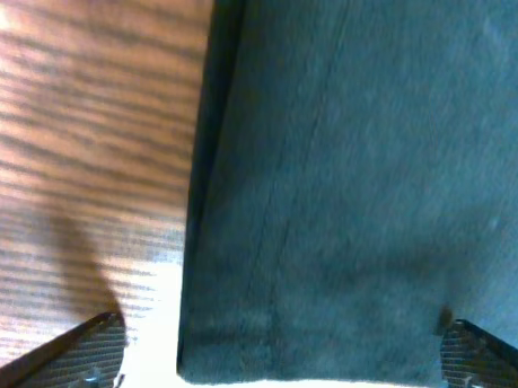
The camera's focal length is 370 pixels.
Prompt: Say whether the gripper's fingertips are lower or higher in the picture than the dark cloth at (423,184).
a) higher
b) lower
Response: b)

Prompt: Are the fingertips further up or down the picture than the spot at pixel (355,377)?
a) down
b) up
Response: b)

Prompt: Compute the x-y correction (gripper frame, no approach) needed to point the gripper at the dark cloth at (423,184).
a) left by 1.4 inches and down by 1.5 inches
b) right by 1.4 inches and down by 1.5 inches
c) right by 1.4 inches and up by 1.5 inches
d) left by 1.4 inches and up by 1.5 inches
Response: c)

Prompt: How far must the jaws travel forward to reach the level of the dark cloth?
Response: 0.5 inches.

